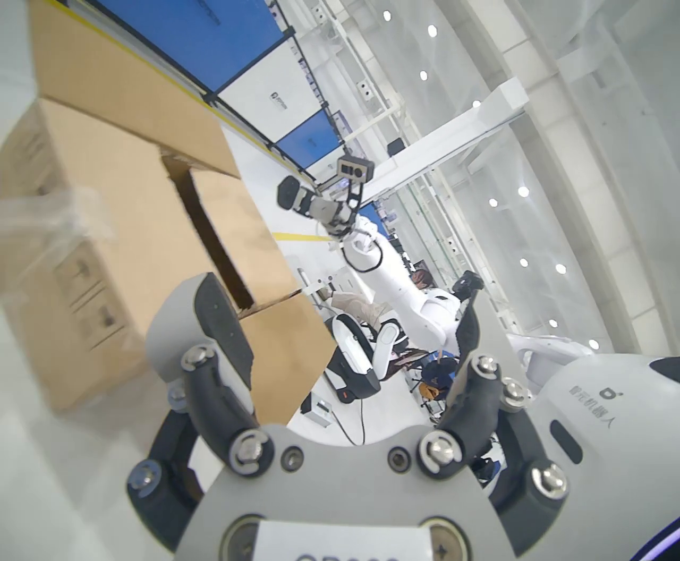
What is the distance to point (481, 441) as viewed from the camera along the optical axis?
2.50 inches

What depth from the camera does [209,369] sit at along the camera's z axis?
7.5 centimetres

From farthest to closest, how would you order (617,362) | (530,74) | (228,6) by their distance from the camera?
(530,74)
(228,6)
(617,362)

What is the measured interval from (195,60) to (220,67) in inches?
10.26

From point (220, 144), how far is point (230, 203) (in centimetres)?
11.6

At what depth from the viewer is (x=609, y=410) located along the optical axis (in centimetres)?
27.1

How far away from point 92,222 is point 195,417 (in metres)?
0.208

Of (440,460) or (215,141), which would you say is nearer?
(440,460)

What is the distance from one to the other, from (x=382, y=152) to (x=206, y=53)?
16.577ft

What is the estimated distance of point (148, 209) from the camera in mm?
237

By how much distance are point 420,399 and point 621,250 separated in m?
4.666

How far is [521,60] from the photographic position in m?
4.104

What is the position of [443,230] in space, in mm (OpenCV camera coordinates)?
(2818, -1467, 7422)

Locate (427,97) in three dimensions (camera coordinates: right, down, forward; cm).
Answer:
(195.2, -444.4, 599.7)

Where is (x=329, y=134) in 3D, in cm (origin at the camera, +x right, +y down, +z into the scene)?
(-30.3, -253.4, 435.7)

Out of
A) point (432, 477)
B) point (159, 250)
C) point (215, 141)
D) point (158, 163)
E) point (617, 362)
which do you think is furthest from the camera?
point (215, 141)

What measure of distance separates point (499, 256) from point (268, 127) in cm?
652.6

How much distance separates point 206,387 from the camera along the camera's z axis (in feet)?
0.231

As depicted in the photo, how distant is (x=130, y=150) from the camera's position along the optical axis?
24.5cm

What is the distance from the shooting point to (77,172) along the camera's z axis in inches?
7.28

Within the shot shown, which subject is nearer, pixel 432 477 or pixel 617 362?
pixel 432 477

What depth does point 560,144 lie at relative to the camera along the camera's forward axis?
14.114 feet

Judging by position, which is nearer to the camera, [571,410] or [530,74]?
[571,410]
